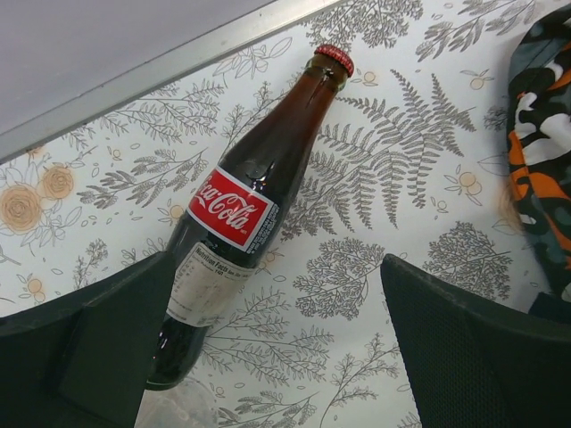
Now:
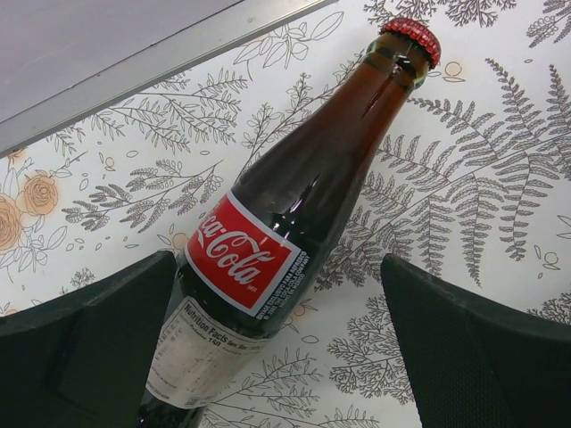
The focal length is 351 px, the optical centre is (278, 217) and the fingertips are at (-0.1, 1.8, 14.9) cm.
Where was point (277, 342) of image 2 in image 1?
[254, 283]
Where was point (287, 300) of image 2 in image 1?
[266, 239]
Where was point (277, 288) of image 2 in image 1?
[259, 230]
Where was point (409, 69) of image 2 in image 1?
[334, 78]
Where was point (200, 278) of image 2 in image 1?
[205, 229]
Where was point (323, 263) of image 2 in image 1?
[286, 219]
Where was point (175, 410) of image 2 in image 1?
[190, 329]
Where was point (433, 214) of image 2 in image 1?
[362, 179]
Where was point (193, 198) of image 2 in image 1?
[185, 177]
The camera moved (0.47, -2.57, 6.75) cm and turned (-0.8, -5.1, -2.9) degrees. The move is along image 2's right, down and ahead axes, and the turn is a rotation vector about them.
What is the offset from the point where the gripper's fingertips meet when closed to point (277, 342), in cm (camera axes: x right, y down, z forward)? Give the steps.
Match in image 1: (254, 283)
Lens distortion: small
With the camera's turn undone = (254, 283) rotated by (0.8, 5.1, 2.9) degrees = (282, 277)
Shift in y = 277 − 342 = -65 px
Pixels from centre = 277 − 217 = 60 px
Depth = (focal length × move down − pixels from centre × move ahead) / shift = (351 × (-2.57) − 60 × 6.75) / (-65) = (-902.07 − 405) / (-65) = -1307.07 / (-65) = 20.1 cm
Right of the camera = (x − centre x) × depth / focal length = (277 − 278) × 20.1 / 351 = -0.1 cm
Down from the camera = (y − centre y) × depth / focal length = (342 − 217) × 20.1 / 351 = 7.2 cm
Offset = (right, down, depth) − fingertips = (-0.1, 7.2, 20.1) − (-0.1, 1.8, 14.9) = (0.0, 5.4, 5.2) cm
Between the fingers? no
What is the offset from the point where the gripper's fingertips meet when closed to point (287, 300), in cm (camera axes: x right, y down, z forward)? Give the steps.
Match in image 1: (266, 239)
Lens distortion: small
With the camera's turn undone = (266, 239) rotated by (0.8, 5.1, 2.9) degrees = (296, 234)
Shift in y = 234 − 300 = -66 px
Pixels from centre = 234 − 217 = 17 px
Depth = (focal length × move down − pixels from centre × move ahead) / shift = (351 × (-2.57) − 17 × 6.75) / (-66) = (-902.07 − 114.75) / (-66) = -1016.82 / (-66) = 15.4 cm
Right of the camera = (x − centre x) × depth / focal length = (287 − 278) × 15.4 / 351 = 0.4 cm
Down from the camera = (y − centre y) × depth / focal length = (300 − 217) × 15.4 / 351 = 3.6 cm
Offset = (right, down, depth) − fingertips = (0.4, 3.6, 15.4) − (-0.1, 1.8, 14.9) = (0.5, 1.8, 0.5) cm
Between the fingers? maybe
